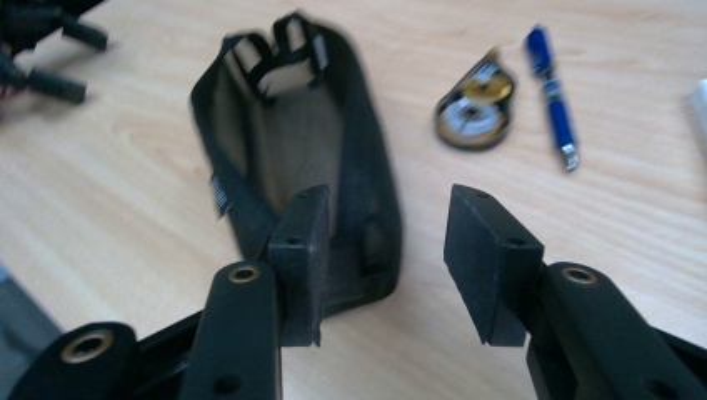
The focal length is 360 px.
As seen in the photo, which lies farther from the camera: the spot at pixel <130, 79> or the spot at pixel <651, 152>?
the spot at pixel <130, 79>
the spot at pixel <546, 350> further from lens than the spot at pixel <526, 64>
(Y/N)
N
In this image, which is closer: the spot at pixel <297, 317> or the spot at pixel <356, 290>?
the spot at pixel <297, 317>
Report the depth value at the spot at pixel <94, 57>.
around 15.9in
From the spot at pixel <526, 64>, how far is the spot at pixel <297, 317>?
around 10.9in
